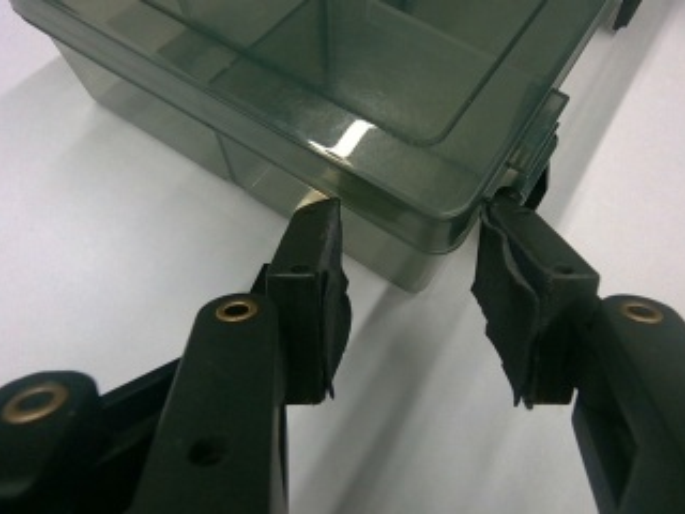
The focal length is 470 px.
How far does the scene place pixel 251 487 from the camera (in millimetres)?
47

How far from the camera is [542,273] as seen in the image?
0.238 ft

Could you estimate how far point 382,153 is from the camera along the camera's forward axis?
0.095m

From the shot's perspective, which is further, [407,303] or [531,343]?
[407,303]

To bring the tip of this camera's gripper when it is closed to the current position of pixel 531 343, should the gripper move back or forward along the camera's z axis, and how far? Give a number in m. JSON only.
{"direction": "back", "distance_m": 0.032}

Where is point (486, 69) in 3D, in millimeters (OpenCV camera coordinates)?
(34, -44, 106)

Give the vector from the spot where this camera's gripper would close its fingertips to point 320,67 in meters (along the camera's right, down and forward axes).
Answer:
(-0.018, -0.039, 0.001)

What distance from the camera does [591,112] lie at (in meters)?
0.160

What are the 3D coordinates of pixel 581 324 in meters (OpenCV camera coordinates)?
(0.039, 0.011, 0.072)

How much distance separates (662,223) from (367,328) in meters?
0.100

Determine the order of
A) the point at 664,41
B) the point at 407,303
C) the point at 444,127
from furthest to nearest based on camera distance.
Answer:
1. the point at 664,41
2. the point at 407,303
3. the point at 444,127

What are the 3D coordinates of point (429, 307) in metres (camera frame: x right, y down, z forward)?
(0.024, 0.014, 0.128)

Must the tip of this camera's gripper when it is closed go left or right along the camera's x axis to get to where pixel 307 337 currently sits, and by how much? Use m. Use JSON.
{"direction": "left", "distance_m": 0.019}

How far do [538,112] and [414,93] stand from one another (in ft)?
0.094

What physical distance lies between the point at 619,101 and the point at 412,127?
0.112m

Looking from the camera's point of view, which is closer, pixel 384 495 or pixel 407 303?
pixel 384 495

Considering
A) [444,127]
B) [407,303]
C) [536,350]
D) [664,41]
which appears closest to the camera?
[536,350]

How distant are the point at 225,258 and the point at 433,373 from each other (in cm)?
6.6

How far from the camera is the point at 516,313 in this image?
8.0 centimetres

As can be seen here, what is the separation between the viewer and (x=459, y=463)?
0.360 feet

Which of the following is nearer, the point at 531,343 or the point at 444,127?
the point at 531,343

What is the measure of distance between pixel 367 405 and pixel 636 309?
68 millimetres

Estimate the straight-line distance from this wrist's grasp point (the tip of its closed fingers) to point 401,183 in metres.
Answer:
0.018

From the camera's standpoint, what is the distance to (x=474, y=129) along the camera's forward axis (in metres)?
0.098

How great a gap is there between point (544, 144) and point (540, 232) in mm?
30

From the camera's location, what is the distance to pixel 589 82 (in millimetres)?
167

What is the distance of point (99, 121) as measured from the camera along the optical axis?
0.158 metres
